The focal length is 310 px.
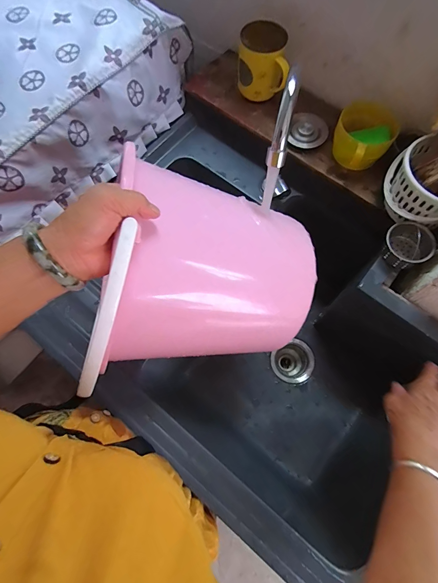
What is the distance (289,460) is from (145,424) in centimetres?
37.4

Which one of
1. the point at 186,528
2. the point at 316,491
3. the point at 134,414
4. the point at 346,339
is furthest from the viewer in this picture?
the point at 346,339

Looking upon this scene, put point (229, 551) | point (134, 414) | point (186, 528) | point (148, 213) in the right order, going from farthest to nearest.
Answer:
point (229, 551) > point (134, 414) > point (148, 213) > point (186, 528)

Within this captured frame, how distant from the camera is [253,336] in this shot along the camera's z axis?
18.17 inches

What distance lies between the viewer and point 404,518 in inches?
12.51

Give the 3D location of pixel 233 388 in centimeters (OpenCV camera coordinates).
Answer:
(3.6, 23.2, 74.4)

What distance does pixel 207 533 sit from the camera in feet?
1.400

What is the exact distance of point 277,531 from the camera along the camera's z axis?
44.6 cm

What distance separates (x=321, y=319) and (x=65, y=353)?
1.863 feet

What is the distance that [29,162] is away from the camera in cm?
50.6

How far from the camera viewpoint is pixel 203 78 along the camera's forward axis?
663 mm

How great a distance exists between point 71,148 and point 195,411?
58.2 centimetres

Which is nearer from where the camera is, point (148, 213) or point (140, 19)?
point (148, 213)

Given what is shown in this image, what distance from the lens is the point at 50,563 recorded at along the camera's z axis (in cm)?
18.5

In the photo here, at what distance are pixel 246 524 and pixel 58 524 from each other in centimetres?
33.5

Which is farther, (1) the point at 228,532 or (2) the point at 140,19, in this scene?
(1) the point at 228,532

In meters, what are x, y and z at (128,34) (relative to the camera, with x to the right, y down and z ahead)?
(-0.148, -0.425, 0.524)

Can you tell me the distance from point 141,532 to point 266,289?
0.989 ft

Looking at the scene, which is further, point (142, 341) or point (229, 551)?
point (229, 551)

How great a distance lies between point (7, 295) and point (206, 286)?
0.746ft

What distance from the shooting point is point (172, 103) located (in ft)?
2.186

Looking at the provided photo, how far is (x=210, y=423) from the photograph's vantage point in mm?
708

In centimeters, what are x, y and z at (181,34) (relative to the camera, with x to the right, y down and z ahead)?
(-7.0, -48.2, 59.0)
